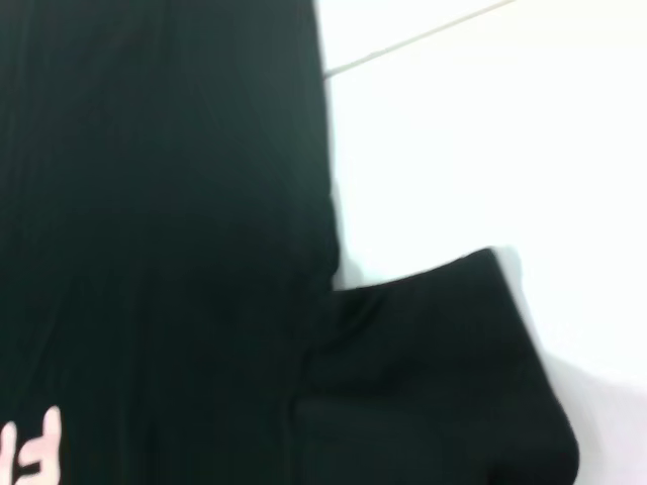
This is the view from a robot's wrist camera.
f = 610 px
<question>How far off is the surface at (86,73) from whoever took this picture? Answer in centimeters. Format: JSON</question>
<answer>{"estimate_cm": 47.1}</answer>
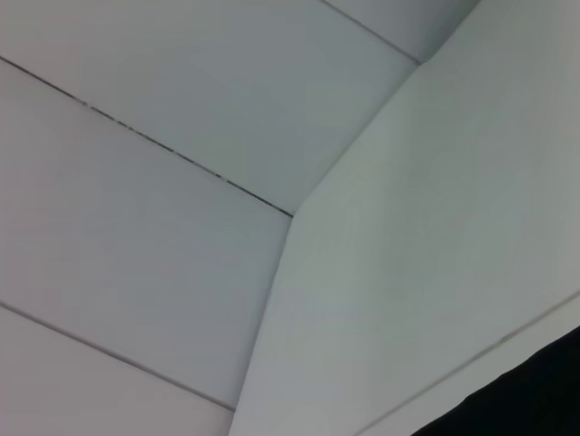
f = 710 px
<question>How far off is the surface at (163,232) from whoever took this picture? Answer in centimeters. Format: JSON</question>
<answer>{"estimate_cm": 117.0}</answer>
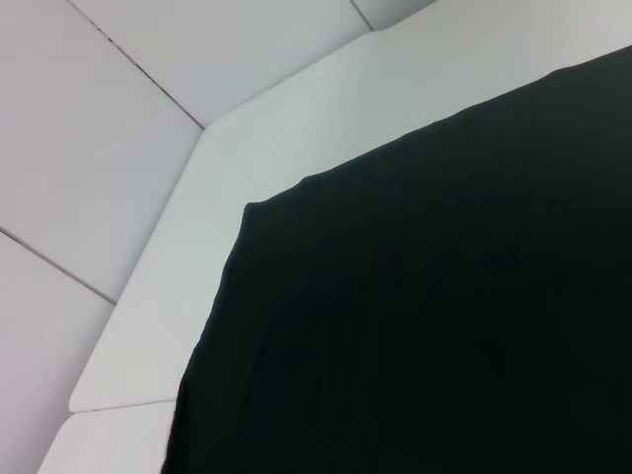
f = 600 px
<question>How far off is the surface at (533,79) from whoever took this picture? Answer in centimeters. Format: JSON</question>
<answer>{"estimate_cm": 60.1}</answer>
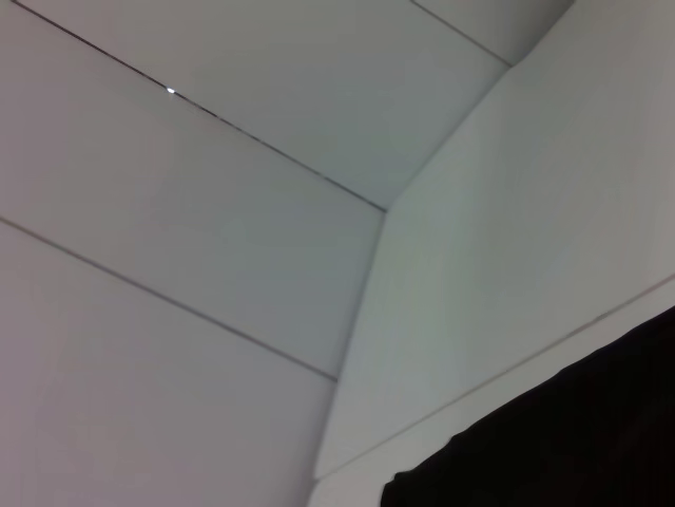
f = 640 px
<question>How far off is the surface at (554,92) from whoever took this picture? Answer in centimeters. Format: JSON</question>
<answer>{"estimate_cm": 80.7}</answer>
